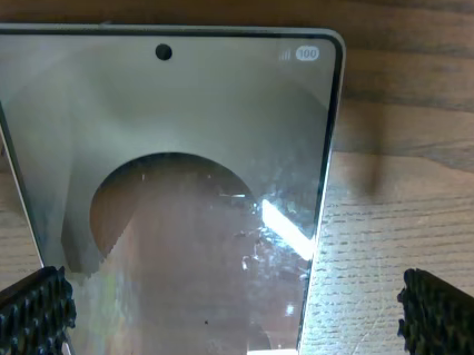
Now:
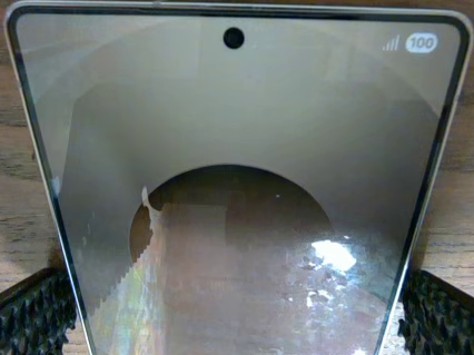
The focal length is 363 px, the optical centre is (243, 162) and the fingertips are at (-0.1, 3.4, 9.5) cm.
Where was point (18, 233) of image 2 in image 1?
out of view
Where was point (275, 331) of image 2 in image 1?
[219, 293]
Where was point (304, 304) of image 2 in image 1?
[240, 267]
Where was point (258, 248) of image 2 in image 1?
[199, 223]
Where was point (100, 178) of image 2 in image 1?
[61, 169]
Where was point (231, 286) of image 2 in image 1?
[179, 257]
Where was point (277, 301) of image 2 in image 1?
[218, 266]
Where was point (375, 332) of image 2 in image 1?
[301, 288]
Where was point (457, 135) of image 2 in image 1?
[355, 124]
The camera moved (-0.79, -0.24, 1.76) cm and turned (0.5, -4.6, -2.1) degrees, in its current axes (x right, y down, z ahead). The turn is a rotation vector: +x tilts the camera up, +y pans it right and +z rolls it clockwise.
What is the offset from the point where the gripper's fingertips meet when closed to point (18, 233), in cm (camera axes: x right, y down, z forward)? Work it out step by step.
Same point in image 1: out of view, so can't triangulate
Depth ≈ 8.7 cm
Right of the camera = (x − centre x) × depth / focal length = (18 − 243) × 8.7 / 363 = -5.4 cm
Down from the camera = (y − centre y) × depth / focal length = (233 − 162) × 8.7 / 363 = 1.7 cm
From the fingertips = (right, down, depth) − fingertips = (-5.4, 1.7, 8.7) − (-0.1, 3.4, 9.5) = (-5.3, -1.7, -0.8) cm
Between the fingers? no
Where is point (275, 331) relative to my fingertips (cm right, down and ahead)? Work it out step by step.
Same point in image 1: (219, 293)
Lens distortion: small
Without the rotation = (219, 293) rotated by (-0.5, 4.6, 2.1) degrees = (243, 296)
Shift in y = 296 − 331 = -35 px
Pixels from centre = 296 − 162 = 134 px
Depth = (focal length × move down − pixels from centre × move ahead) / shift = (363 × (-0.24) − 134 × 1.76) / (-35) = (-87.12 − 235.84) / (-35) = -322.96 / (-35) = 9.2 cm
Right of the camera = (x − centre x) × depth / focal length = (275 − 243) × 9.2 / 363 = 0.8 cm
Down from the camera = (y − centre y) × depth / focal length = (331 − 162) × 9.2 / 363 = 4.3 cm
From the fingertips = (right, down, depth) − fingertips = (0.8, 4.3, 9.2) − (-0.1, 3.4, 9.5) = (0.9, 0.9, -0.3) cm
Between the fingers? yes
